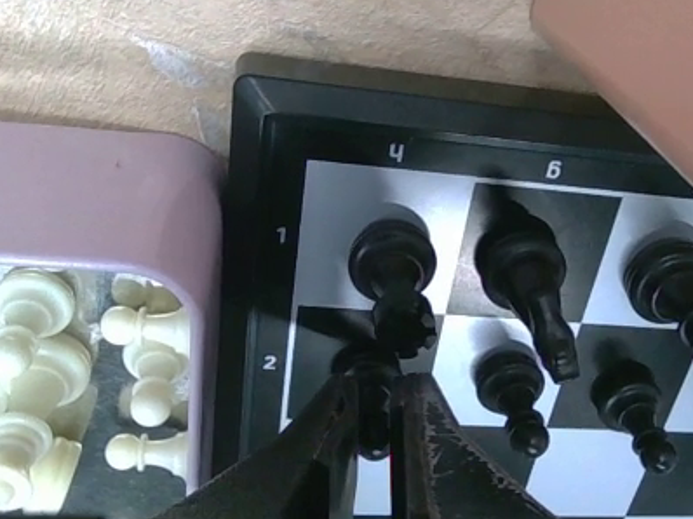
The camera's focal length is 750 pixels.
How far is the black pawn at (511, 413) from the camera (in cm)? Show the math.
True size ≈ 2.2 cm
Opposite edges: (505, 351), (516, 450)
Size in the image = √((516 - 505)² + (450 - 351)²) = 100 px
Depth = focal length × true size / size in the image = 750 × 2.2 / 100 = 16.5 cm
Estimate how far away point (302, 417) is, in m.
0.114
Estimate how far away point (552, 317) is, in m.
0.135
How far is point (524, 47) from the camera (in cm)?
15.1
